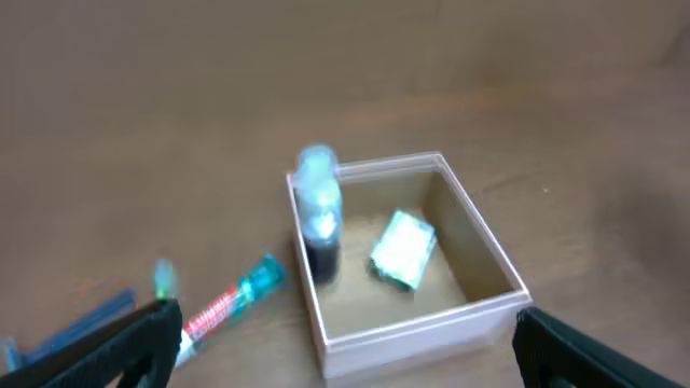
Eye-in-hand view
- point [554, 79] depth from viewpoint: 77.7cm.
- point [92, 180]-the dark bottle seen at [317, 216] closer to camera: The dark bottle seen at [317, 216].
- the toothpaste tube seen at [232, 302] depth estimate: 37.3cm.
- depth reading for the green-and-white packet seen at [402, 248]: 41.5cm.
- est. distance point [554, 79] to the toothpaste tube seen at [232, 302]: 80.6cm.
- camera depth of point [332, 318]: 38.2cm.
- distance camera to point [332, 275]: 40.1cm.
